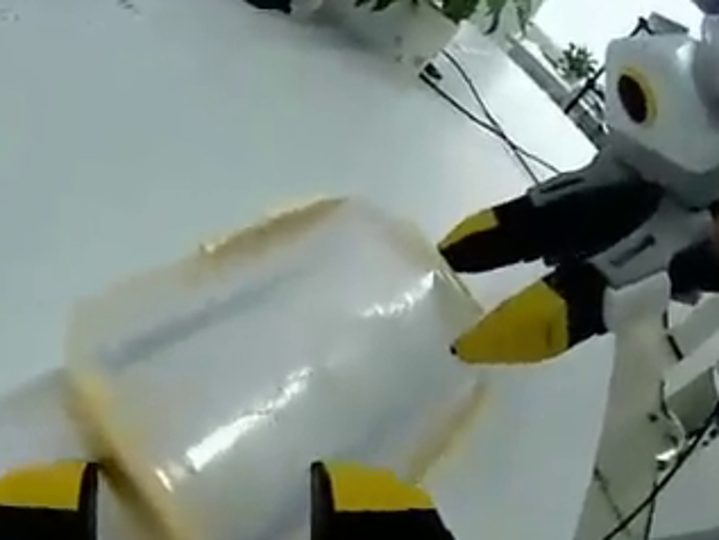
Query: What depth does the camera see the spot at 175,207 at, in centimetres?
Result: That's 25.3 centimetres.
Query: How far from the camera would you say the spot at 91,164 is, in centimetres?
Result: Maybe 23.3 centimetres.
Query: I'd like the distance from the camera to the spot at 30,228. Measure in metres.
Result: Estimated at 0.188 metres.
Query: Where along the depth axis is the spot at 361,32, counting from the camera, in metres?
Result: Roughly 0.623 metres from the viewpoint.
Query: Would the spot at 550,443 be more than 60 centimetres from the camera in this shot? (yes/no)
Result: no
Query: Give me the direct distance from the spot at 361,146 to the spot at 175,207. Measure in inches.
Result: It comes to 8.7 inches.
